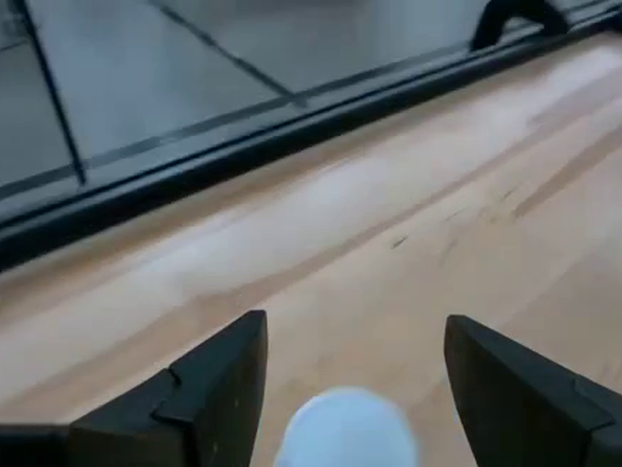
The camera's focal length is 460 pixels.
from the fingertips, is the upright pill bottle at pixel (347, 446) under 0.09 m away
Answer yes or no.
Yes.
